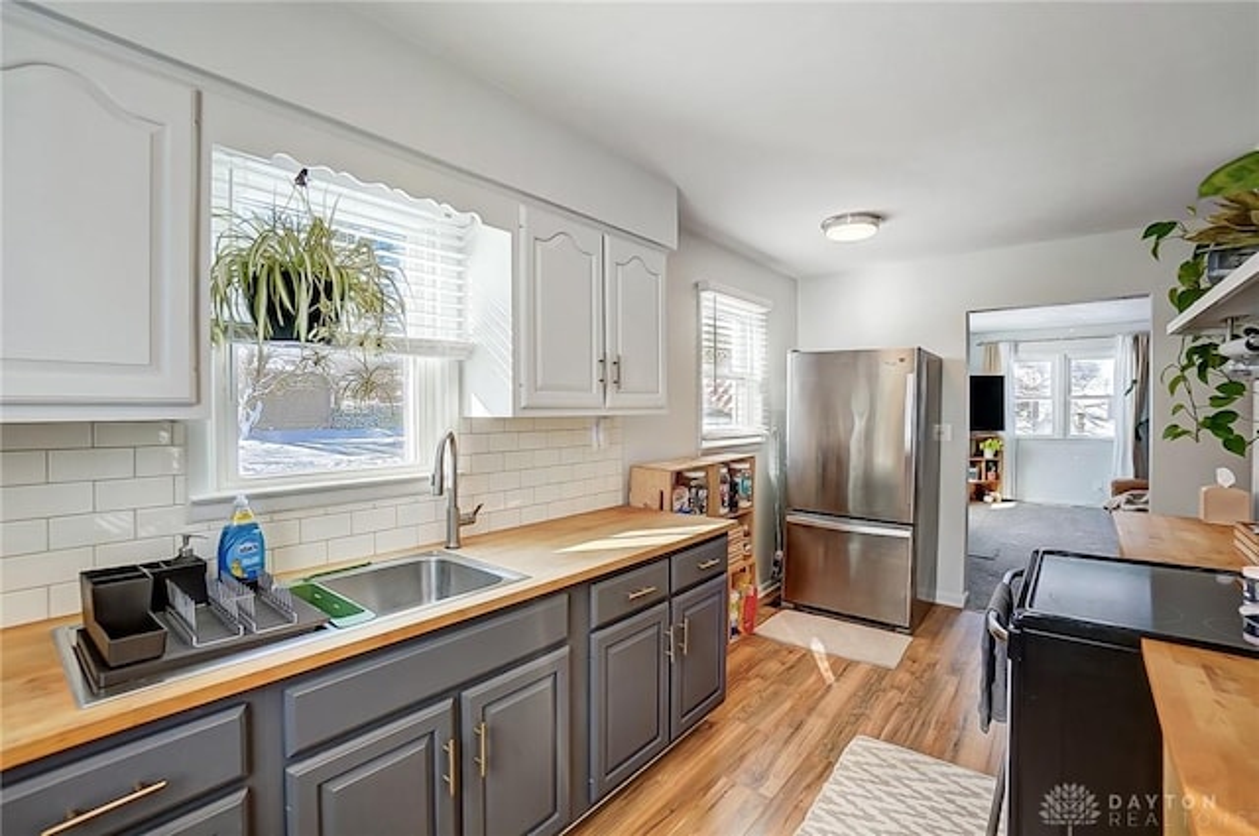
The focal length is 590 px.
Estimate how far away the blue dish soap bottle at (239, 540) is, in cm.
153.1
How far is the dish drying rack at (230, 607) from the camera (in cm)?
133.1
